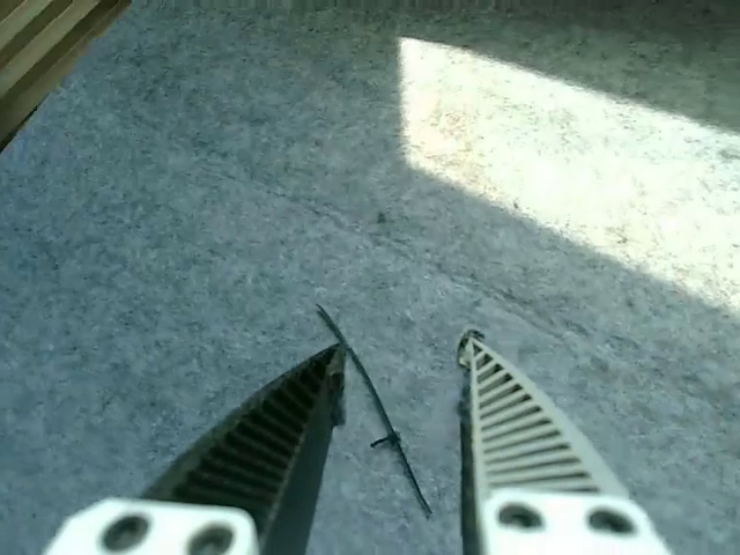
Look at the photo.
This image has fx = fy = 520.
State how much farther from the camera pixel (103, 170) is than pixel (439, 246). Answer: 6.5 cm
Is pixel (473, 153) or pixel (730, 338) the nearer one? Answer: pixel (730, 338)
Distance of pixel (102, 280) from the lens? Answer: 30.4 cm
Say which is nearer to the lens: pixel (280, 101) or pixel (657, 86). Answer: pixel (657, 86)
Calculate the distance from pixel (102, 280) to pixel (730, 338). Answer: 32.1 cm
